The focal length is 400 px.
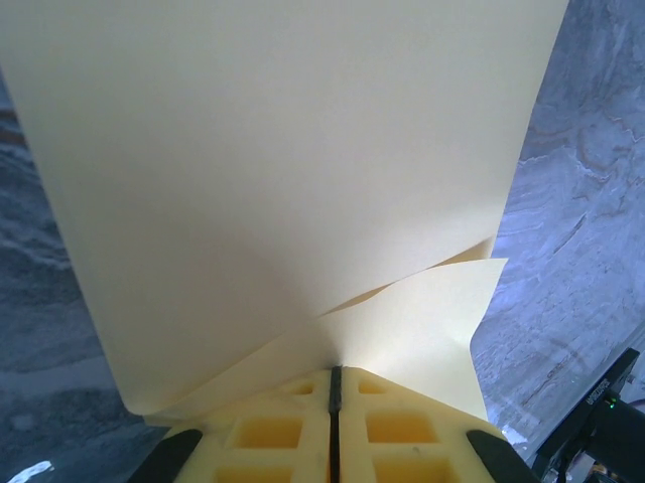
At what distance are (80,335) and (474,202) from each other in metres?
0.089

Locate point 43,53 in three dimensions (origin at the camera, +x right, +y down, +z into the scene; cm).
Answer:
(-2.9, -1.9, 3.9)

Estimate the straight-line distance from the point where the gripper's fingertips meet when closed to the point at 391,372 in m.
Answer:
0.022

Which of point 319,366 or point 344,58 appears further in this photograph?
point 319,366

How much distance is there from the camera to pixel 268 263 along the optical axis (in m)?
0.068

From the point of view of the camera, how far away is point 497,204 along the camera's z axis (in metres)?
0.109

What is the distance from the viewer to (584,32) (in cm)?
10.4

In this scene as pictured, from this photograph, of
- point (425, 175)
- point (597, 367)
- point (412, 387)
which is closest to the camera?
point (425, 175)

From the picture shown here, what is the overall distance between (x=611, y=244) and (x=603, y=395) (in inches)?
9.70

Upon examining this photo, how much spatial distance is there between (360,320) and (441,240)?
0.029 m

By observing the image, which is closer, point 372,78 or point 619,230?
point 372,78

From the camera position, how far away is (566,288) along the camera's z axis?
0.187 meters

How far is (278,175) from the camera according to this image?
6.2cm

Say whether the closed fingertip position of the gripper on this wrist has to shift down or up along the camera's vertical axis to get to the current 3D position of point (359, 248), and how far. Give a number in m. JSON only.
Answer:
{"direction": "up", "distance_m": 0.034}

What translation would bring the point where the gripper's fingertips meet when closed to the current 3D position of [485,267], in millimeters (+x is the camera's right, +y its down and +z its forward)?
(46, -27, 26)

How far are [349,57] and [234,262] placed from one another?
0.121ft

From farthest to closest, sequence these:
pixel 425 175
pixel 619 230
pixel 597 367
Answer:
pixel 597 367 → pixel 619 230 → pixel 425 175

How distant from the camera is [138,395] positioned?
62 mm

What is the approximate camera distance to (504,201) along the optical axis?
0.365 feet

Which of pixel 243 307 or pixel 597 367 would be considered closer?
pixel 243 307

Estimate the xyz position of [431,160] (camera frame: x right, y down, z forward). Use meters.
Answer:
(0.022, -0.017, 0.084)

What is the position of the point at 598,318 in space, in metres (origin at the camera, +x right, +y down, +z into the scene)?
(0.180, 0.051, 0.260)

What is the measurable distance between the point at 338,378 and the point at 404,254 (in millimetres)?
31

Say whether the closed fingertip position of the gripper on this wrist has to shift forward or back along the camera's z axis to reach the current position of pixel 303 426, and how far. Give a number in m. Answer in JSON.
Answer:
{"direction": "back", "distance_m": 0.028}

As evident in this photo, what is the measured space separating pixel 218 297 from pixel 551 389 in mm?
269

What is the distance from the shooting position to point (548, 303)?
0.584 feet

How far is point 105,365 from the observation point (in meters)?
0.057
